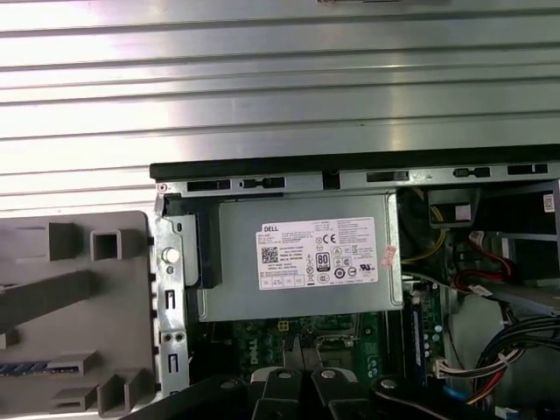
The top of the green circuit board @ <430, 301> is 23mm above the work surface.
